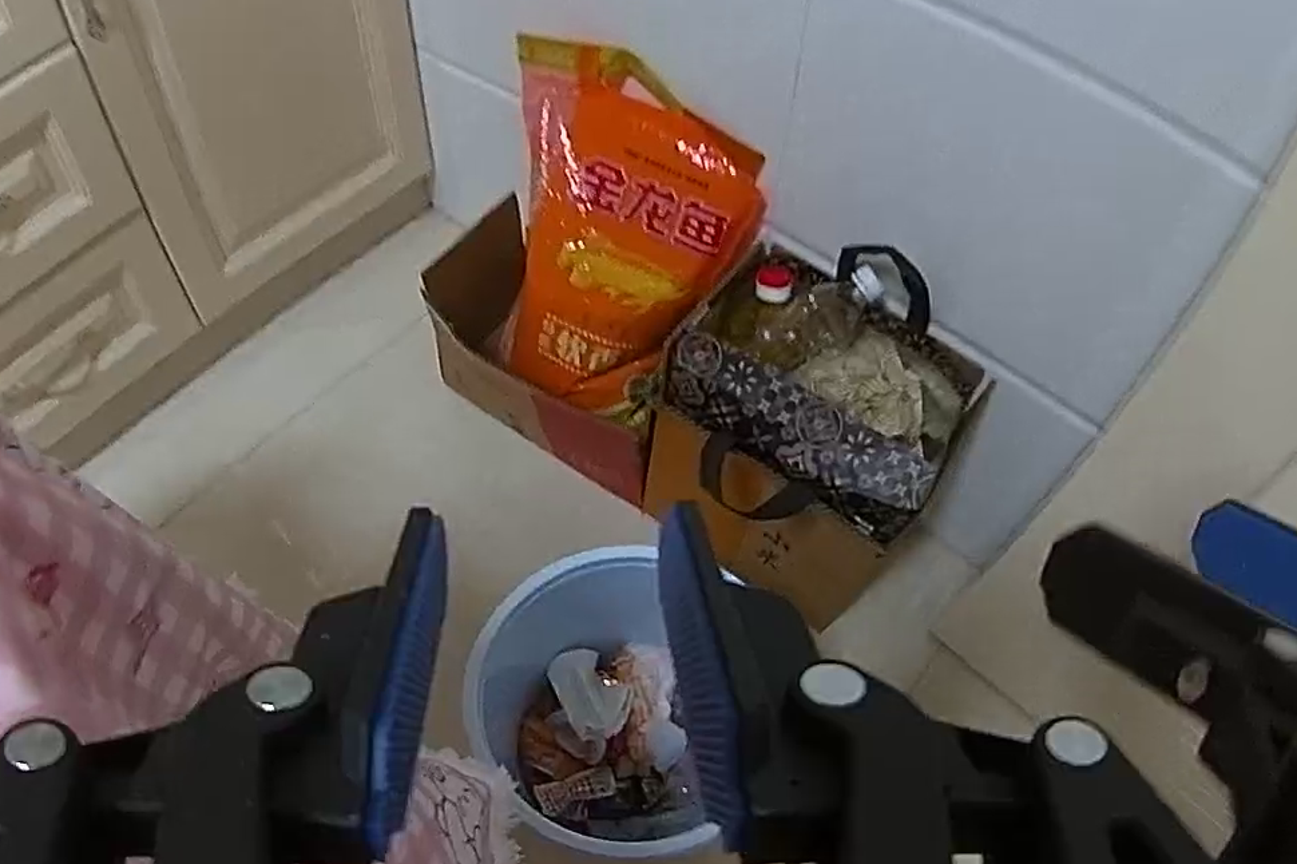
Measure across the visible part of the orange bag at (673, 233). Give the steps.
Physical size ≈ 23.3 cm
Edge pixels: (529, 229), (753, 236)
Size in pixels = √((753 - 529)² + (236 - 229)²) = 224 px
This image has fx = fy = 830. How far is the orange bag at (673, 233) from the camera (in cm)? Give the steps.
Depth = focal length · physical size / size in pixels = 830 · 23.3 / 224 = 86.3 cm
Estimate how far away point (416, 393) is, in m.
1.06
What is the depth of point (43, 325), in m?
0.83
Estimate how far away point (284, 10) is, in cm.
87.0
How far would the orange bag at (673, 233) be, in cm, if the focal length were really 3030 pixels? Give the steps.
Depth = focal length · physical size / size in pixels = 3030 · 23.3 / 224 = 315.2 cm
